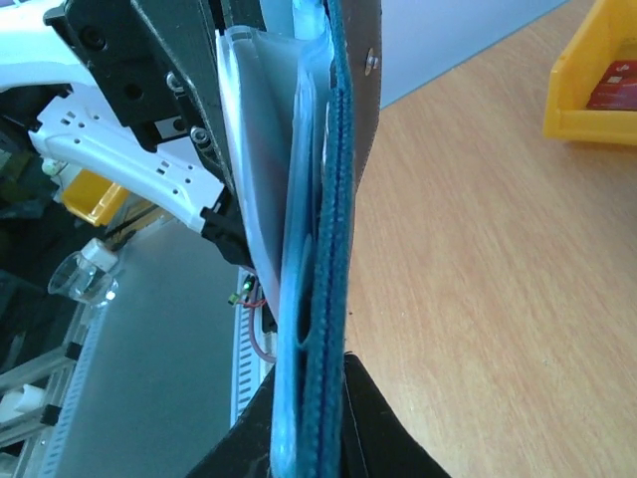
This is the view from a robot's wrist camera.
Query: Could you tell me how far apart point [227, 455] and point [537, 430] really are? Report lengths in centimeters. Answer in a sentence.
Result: The actual distance between point [227, 455] and point [537, 430] is close to 32.5 cm.
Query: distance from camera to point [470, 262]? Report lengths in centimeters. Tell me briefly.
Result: From the lens, point [470, 262] is about 40.5 cm away.
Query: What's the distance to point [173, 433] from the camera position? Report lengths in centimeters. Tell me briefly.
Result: The camera's distance to point [173, 433] comes out to 48.8 cm.
